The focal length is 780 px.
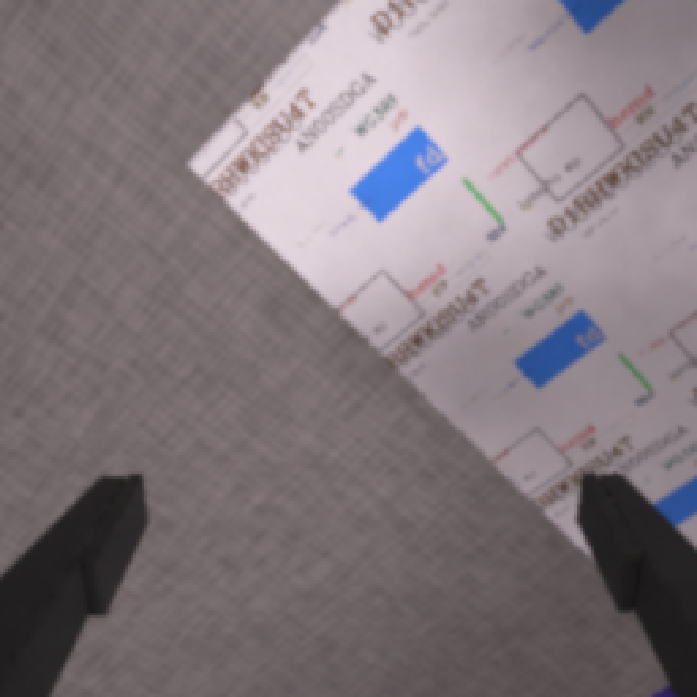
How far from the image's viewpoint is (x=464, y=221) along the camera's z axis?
0.16 meters

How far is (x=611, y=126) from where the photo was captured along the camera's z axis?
15.3 cm

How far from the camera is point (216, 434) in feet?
0.85

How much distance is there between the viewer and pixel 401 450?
0.26m

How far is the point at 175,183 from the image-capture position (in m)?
0.23

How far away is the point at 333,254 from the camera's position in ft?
0.56

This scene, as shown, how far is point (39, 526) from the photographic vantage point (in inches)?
11.13

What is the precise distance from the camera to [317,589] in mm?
286
